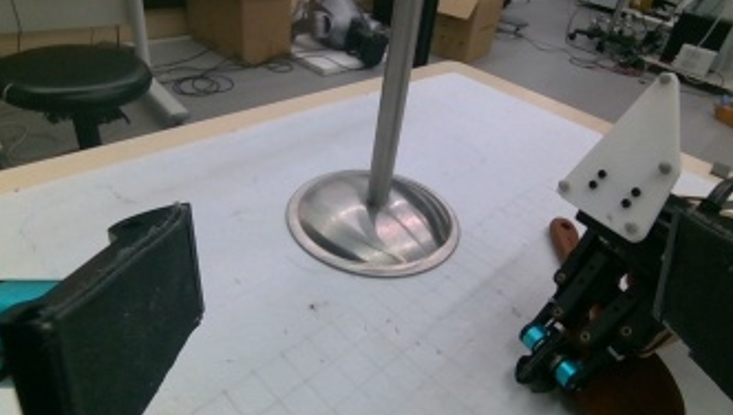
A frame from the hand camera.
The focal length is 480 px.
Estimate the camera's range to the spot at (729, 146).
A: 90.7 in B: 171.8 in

A

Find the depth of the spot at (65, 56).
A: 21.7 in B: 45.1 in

B

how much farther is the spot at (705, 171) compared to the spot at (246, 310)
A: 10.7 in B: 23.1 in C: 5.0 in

A

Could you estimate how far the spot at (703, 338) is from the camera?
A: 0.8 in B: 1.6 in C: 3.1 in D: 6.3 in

C

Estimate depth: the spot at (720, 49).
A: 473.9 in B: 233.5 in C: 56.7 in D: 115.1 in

D

